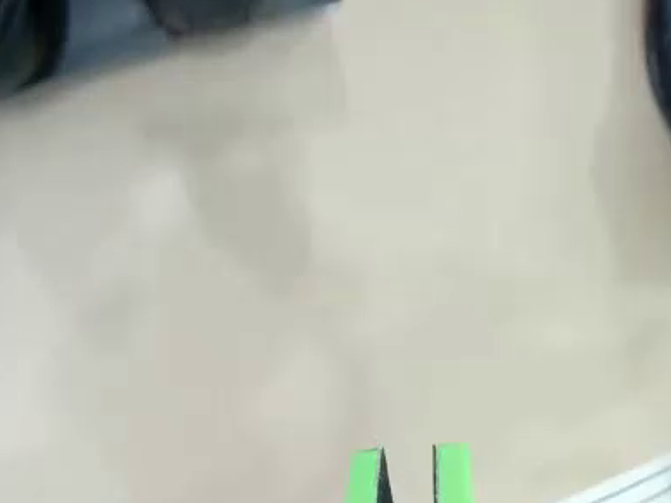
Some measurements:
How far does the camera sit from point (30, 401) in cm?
About 37.8 centimetres from the camera.
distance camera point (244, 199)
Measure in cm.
39.1 centimetres.
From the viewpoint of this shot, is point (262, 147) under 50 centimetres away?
yes
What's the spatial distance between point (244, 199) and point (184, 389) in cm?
It's about 12.8 centimetres.
